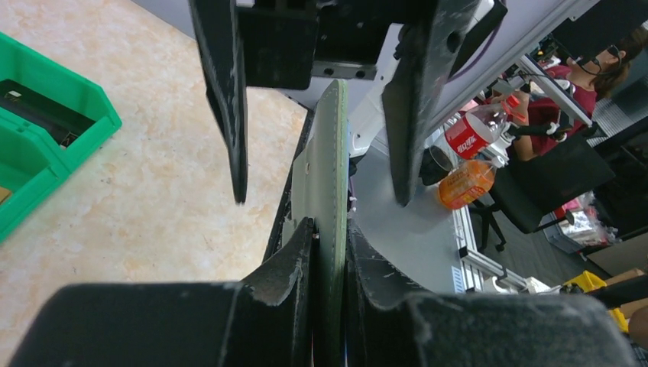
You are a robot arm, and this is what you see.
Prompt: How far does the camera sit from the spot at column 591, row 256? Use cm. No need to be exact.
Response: I'd estimate 399 centimeters.

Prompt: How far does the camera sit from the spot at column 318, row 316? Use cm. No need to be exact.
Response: I'd estimate 11 centimeters.

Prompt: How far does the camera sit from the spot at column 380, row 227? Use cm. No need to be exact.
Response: I'd estimate 78 centimeters.

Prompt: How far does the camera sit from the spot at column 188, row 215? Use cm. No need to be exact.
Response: I'd estimate 53 centimeters.

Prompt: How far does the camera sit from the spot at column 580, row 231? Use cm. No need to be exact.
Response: I'd estimate 353 centimeters.

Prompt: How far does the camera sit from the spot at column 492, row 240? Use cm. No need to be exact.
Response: I'd estimate 284 centimeters.

